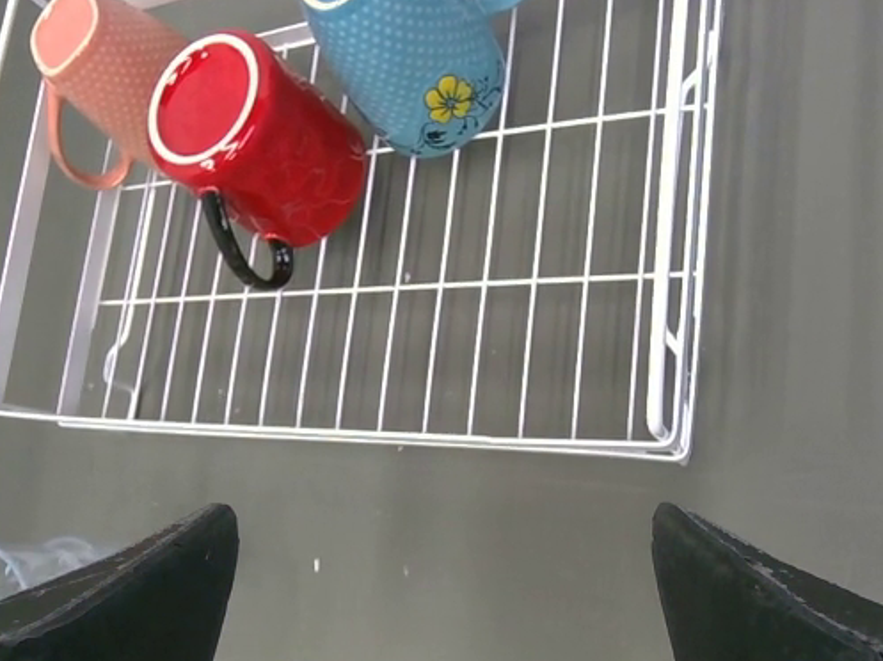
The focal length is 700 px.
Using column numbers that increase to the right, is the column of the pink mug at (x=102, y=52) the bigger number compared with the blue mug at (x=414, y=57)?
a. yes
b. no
b
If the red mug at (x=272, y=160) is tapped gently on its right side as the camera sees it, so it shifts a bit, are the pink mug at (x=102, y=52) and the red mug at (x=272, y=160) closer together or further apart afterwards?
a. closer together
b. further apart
a
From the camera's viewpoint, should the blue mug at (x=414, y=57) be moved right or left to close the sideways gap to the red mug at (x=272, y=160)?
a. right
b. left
b
